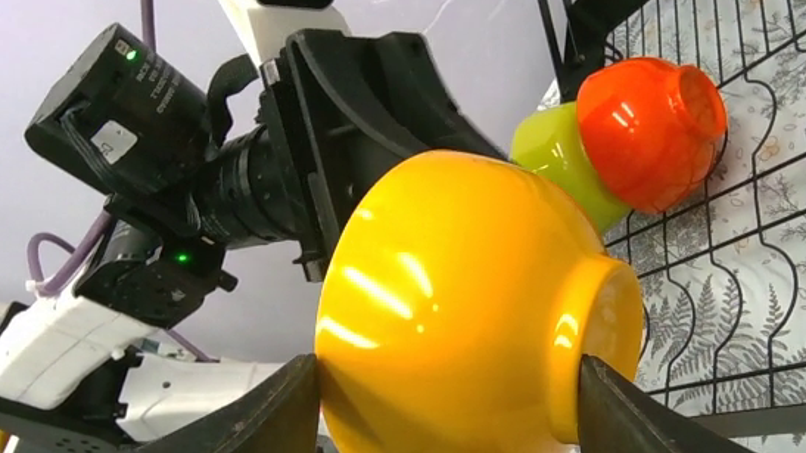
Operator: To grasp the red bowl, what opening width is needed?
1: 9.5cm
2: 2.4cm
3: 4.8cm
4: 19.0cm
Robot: 1: 9.5cm
